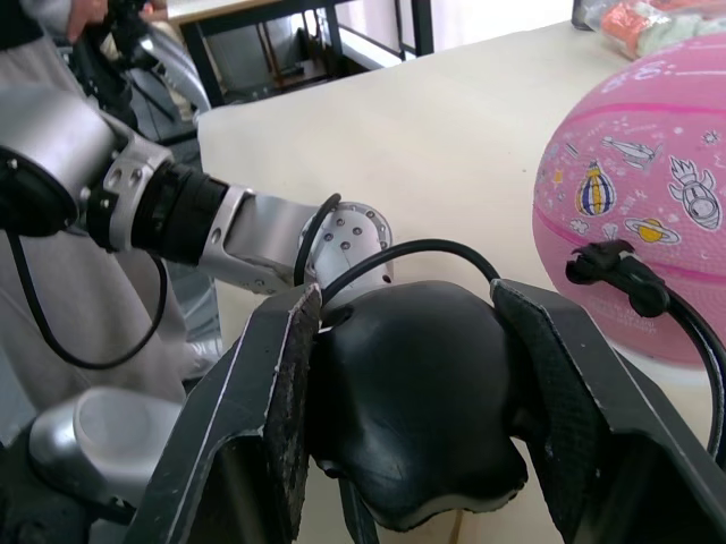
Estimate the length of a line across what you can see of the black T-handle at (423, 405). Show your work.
Actual size ≈ 3.7 cm
Endpoints: (309, 411), (519, 401)
Apparent size = √((519 − 309)² + (411 − 401)²) = 210 px
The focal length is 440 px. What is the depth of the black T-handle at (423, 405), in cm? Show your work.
Distance = focal length × actual size / apparent size = 440 × 3.7 / 210 = 7.8 cm
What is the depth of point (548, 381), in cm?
7.2
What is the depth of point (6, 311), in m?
0.667
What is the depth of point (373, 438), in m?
0.070
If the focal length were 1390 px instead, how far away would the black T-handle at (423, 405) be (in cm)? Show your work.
Distance = focal length × actual size / apparent size = 1390 × 3.7 / 210 = 24.5 cm
